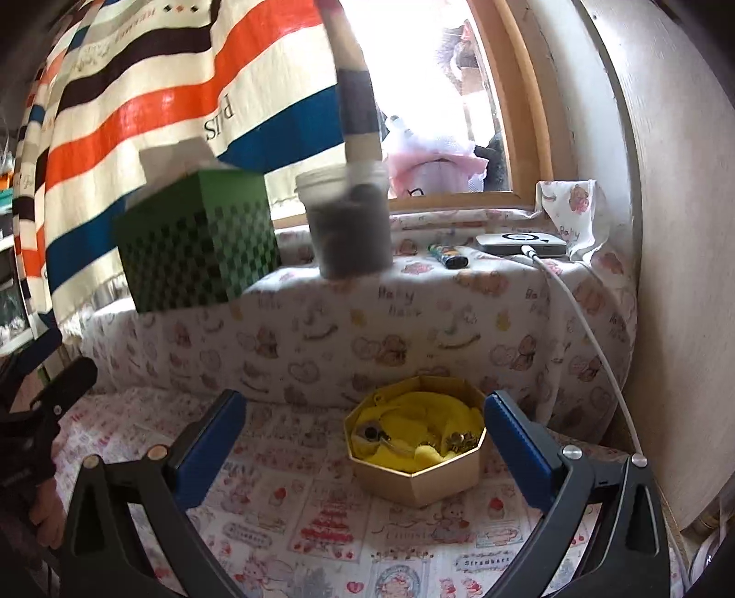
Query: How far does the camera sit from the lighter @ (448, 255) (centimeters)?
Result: 24.6 cm
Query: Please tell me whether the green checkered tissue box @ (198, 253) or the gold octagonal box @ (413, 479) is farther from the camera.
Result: the green checkered tissue box
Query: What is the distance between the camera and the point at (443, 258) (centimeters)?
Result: 25.0 cm
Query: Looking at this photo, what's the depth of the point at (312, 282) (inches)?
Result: 10.1 in
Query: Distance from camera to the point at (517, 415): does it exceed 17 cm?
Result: no
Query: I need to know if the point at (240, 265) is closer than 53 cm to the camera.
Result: yes
